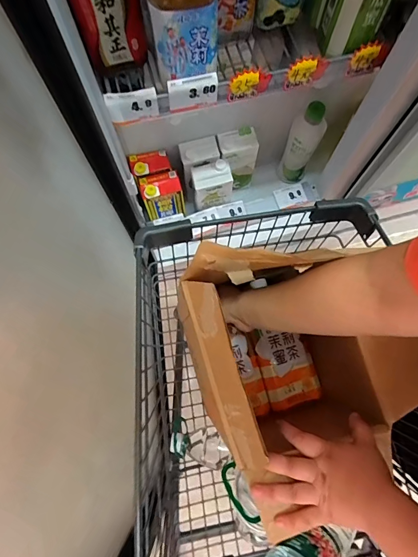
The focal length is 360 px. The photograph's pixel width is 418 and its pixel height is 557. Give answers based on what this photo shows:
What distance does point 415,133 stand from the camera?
0.63 metres

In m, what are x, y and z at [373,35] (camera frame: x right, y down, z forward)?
(0.251, -0.371, 0.543)

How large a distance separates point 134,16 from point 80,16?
0.08m

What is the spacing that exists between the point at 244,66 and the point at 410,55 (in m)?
0.28

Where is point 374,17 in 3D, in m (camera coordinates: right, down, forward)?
(0.239, -0.376, 0.513)

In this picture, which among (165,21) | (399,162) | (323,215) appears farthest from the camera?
(399,162)

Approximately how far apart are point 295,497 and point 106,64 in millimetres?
649

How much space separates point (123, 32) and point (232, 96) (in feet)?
0.61

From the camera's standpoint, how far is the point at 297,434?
1.294ft

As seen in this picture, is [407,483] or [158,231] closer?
[158,231]

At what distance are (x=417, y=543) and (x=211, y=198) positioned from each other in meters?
0.72

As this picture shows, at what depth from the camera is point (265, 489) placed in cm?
37.3

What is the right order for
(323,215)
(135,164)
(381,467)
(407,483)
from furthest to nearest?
(135,164) → (407,483) → (323,215) → (381,467)

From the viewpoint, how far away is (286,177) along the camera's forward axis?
3.179 ft

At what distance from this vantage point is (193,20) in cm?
46.1

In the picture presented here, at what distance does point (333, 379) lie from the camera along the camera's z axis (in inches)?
21.88

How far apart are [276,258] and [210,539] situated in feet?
1.80

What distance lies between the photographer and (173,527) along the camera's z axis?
24.08 inches

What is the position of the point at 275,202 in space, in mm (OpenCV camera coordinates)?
(168, -191, 897)

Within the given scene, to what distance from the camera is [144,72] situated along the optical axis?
0.61 metres

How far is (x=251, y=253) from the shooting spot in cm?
35.2

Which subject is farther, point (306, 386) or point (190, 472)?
point (190, 472)

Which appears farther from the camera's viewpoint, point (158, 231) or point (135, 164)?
point (135, 164)
